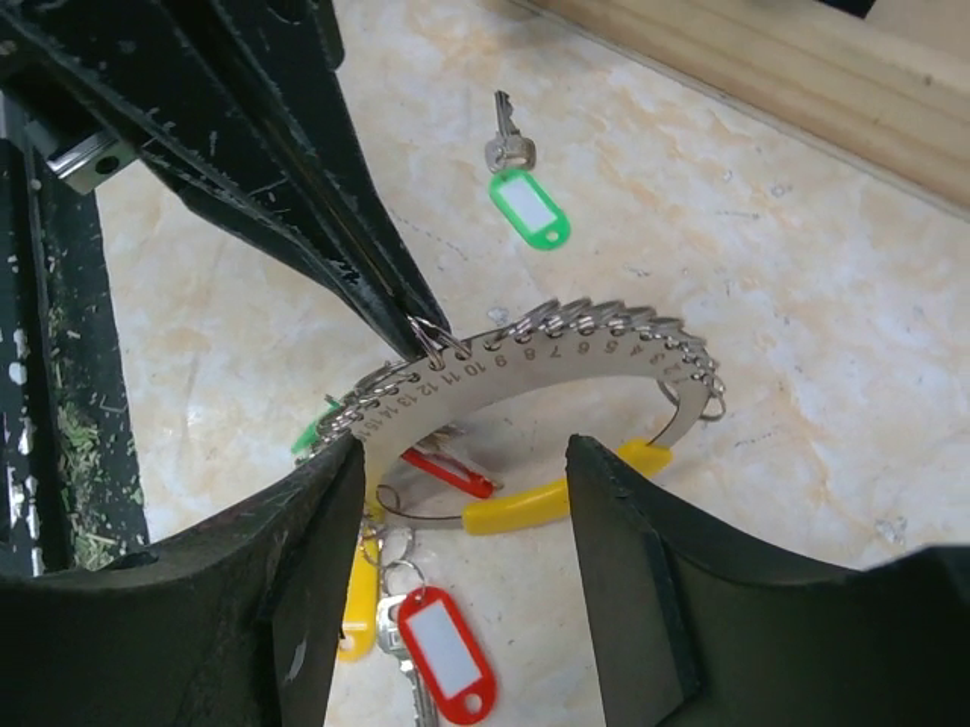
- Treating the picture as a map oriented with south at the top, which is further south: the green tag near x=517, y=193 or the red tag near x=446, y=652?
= the green tag
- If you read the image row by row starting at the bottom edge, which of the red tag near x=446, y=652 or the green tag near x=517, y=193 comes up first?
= the red tag
